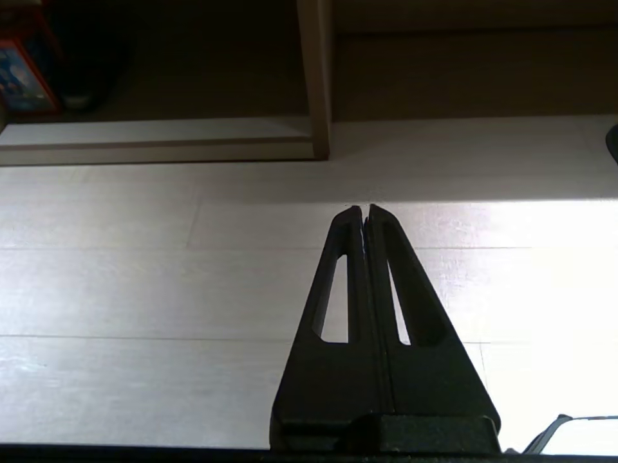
Camera-to-point at (x=19, y=124) range? In millimeters, please.
Answer: 1051 mm
Compute the depth of the point at (x=229, y=145) in camera coordinates. In millimeters, please.
Answer: 971 mm
Say the depth of the point at (x=308, y=126). In millimeters, please.
Answer: 953 mm
